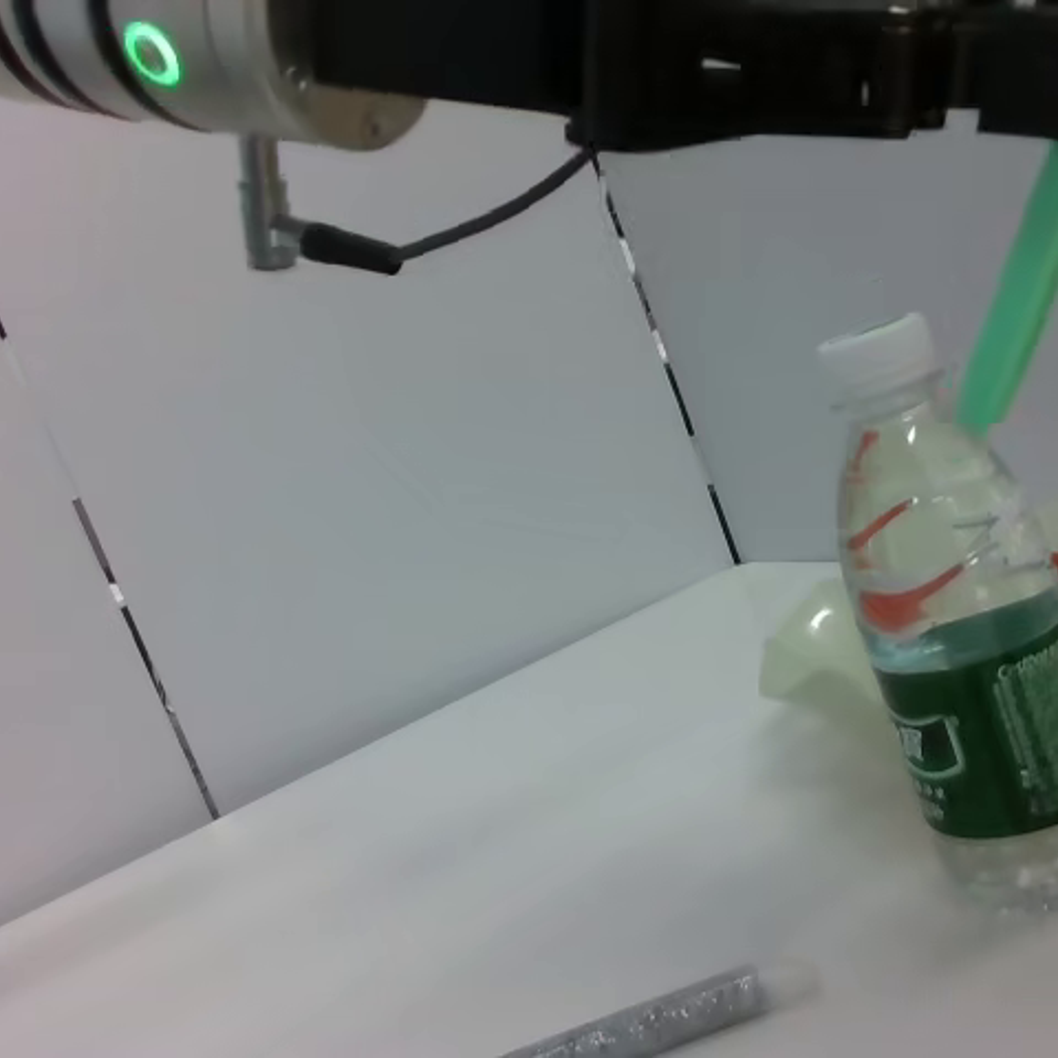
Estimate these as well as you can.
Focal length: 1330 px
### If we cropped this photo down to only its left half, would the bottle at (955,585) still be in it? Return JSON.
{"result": "no"}

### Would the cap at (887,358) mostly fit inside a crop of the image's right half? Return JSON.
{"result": "yes"}

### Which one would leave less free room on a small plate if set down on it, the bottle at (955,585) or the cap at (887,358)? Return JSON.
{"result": "the bottle"}

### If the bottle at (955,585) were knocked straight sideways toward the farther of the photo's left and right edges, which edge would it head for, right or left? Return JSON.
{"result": "left"}

